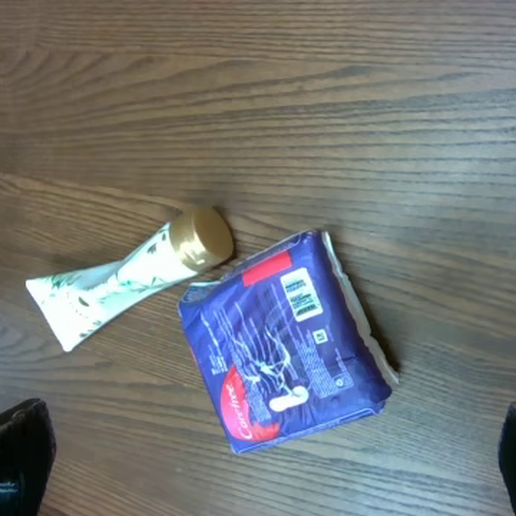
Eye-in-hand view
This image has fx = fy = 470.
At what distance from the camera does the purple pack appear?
314 millimeters

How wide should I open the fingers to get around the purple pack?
124 millimeters

